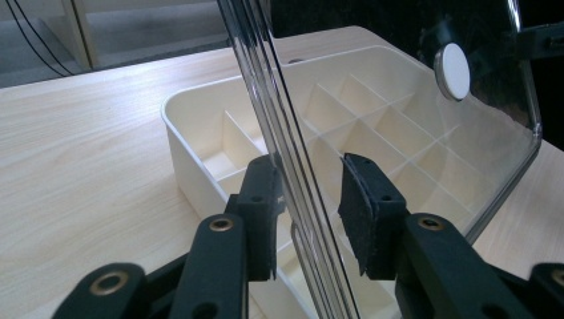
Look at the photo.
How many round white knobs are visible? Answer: Just one
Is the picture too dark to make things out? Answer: No, the main objects are lit well enough to see clearly.
distance from camera to the cream tray located at 201,133? In mm, please. A rough figure will do. Say it as you would aloud. Answer: two hundred forty-eight millimetres
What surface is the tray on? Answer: It is on a pale tabletop with a wood-grain look.
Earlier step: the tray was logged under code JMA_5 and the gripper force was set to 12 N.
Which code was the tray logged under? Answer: JMA_5
Measure how far the cream tray located at 201,133 and the surface at 37,255 are from each other. In mm, please. A rough figure will do. Say it as you would aloud. Answer: one hundred thirty-nine millimetres
I want to know how far the surface at 165,277 is from the camera. In mm, please. A rough figure will do. Say it as you would aloud. Answer: sixty-eight millimetres
